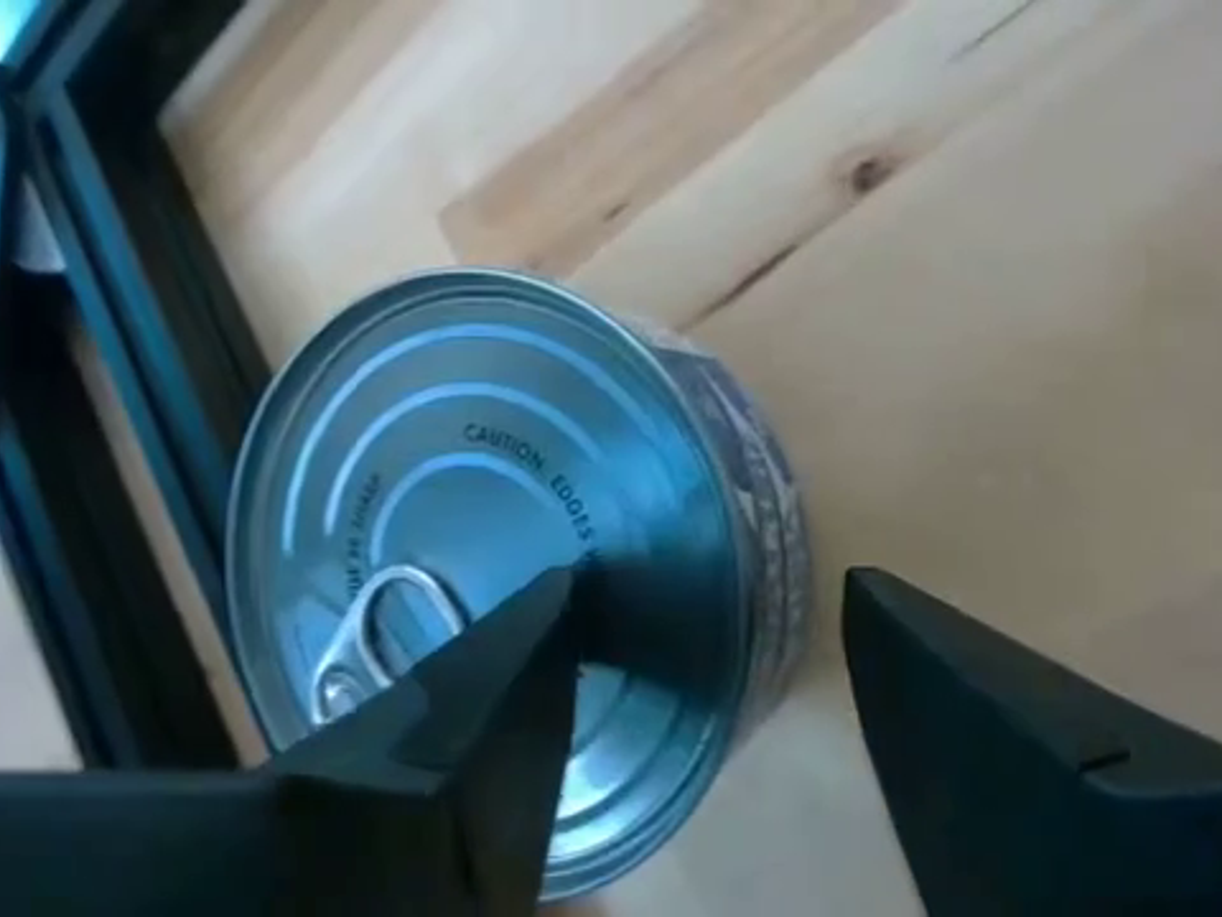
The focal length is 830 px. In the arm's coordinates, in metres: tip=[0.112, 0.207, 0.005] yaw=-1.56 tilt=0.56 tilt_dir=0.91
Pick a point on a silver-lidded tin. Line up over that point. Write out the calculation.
Silver-lidded tin: at (497, 434)
Spot straight below the gripper: (722, 610)
Error right in the image ~ -0.022 m
Error up in the image ~ 0.022 m
Image right, in the arm's axes = (cos(yaw), sin(yaw)) = (cos(-1.56), sin(-1.56)) = (0.011, -1.000)
Image up, in the arm's axes = (-sin(yaw), cos(yaw)) = (1.000, 0.011)
Move = error right * image right + error up * image up = -0.022 * (0.011, -1.000) + 0.022 * (1.000, 0.011) = (0.022, 0.022) m
New position = tip + move = (0.112, 0.207) + (0.022, 0.022) = (0.134, 0.229) m
Length of the move = sqrt(0.022**2 + 0.022**2) = 0.031 m
Lined up before the move (within 0.02 m)? 0.031 >= 0.02, so no
